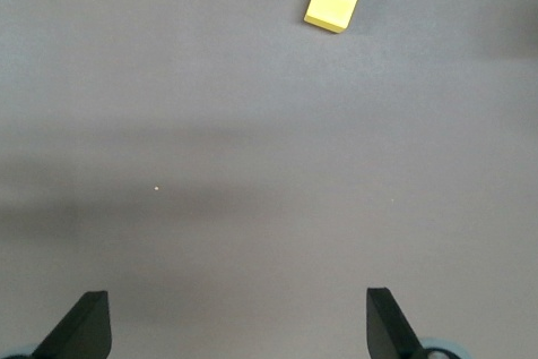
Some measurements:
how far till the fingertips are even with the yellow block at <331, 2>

36.5 centimetres

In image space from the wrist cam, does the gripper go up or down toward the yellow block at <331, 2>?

up

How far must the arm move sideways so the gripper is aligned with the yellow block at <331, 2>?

right by 8.9 centimetres

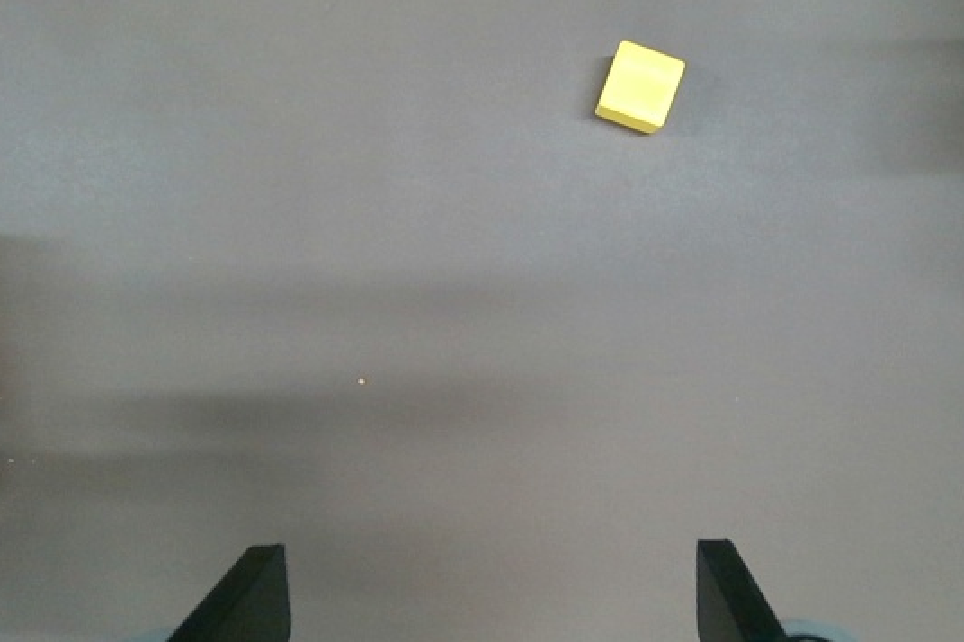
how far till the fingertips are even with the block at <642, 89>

36.5 centimetres

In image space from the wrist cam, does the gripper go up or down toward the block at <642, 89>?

up

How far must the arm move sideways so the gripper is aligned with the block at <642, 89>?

right by 9.0 centimetres

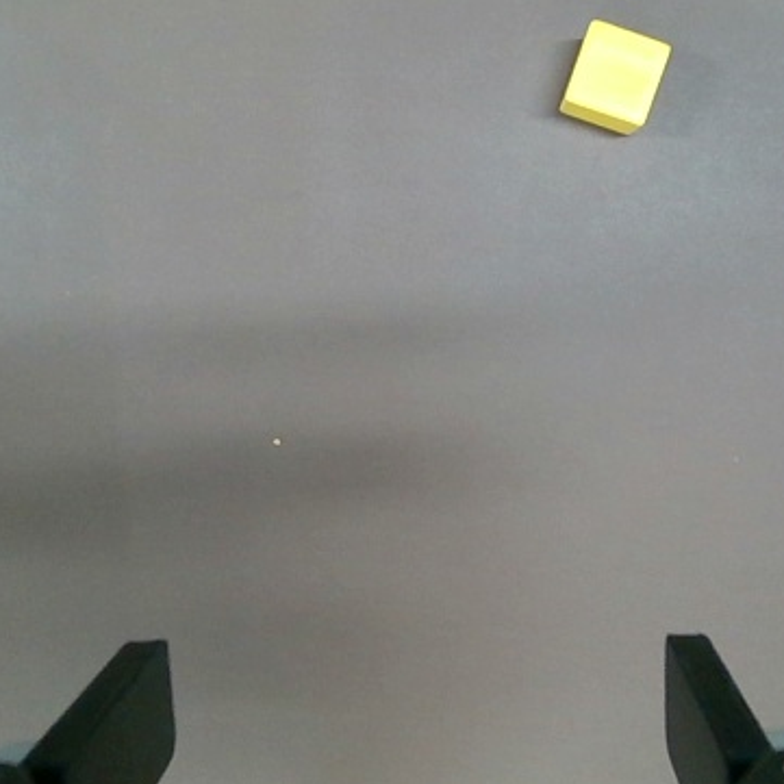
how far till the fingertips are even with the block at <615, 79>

35.5 centimetres

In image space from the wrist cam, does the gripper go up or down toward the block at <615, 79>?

up

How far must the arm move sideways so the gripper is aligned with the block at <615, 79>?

right by 9.8 centimetres

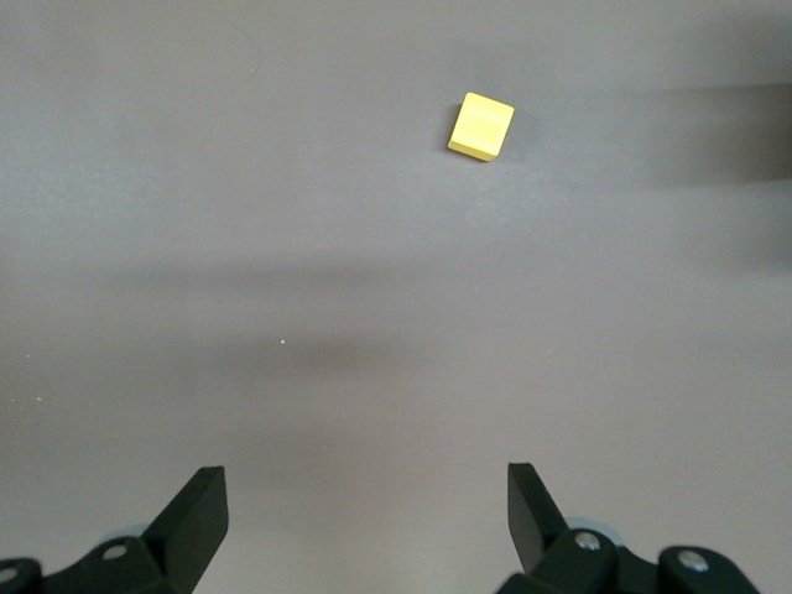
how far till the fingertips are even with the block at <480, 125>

33.6 centimetres

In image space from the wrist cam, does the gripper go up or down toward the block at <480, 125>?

up

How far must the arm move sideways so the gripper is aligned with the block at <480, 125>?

right by 9.5 centimetres

